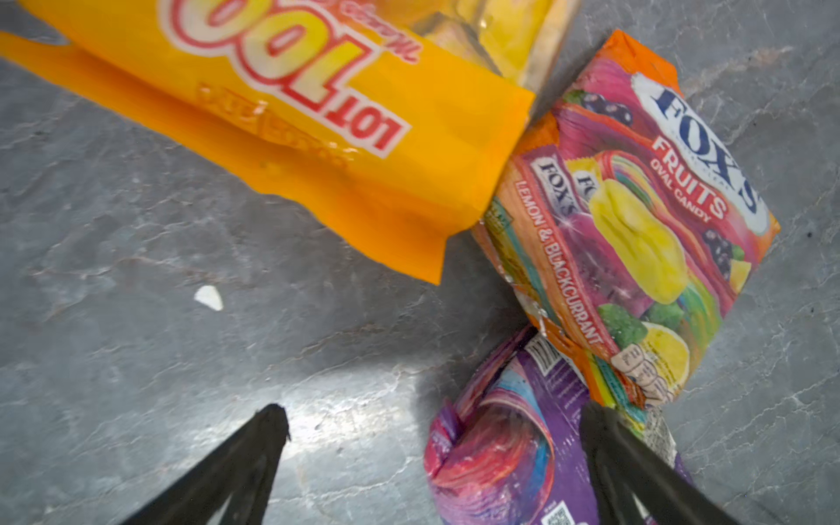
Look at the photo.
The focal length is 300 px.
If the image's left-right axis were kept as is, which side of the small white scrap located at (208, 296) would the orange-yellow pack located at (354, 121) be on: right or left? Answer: right
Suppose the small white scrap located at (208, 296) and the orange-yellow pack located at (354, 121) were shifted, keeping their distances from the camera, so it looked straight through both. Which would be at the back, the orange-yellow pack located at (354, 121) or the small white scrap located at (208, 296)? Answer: the small white scrap
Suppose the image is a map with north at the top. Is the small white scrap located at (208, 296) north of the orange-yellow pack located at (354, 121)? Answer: no
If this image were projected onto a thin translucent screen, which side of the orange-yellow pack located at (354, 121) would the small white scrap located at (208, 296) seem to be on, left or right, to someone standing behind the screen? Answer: right
